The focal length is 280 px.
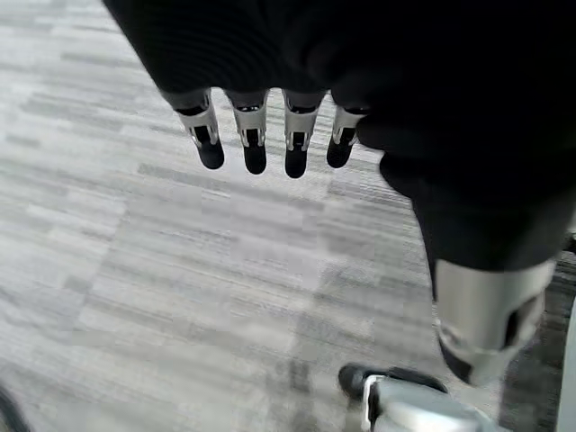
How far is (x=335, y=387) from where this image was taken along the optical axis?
50.0 centimetres

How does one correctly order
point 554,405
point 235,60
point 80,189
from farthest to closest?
point 80,189, point 554,405, point 235,60

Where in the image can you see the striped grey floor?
(181, 270)

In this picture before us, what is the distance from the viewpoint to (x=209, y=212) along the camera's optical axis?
0.612 meters

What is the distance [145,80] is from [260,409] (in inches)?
31.66

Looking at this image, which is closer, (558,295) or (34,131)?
(558,295)

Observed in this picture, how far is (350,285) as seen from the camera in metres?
0.540

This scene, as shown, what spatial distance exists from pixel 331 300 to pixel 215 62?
1.662ft

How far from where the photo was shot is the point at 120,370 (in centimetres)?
54.1

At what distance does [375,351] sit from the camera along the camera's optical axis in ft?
1.666

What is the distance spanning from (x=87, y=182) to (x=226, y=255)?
0.387 meters

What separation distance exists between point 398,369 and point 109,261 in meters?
0.615

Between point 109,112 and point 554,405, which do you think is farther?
point 109,112

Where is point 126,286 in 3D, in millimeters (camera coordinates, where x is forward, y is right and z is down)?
(585, -347, 114)

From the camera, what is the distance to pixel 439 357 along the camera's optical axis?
498 mm

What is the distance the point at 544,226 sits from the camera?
2.14 inches

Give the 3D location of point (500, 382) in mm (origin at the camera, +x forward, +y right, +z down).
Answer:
(476, 350, 255)

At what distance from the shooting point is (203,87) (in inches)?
3.38
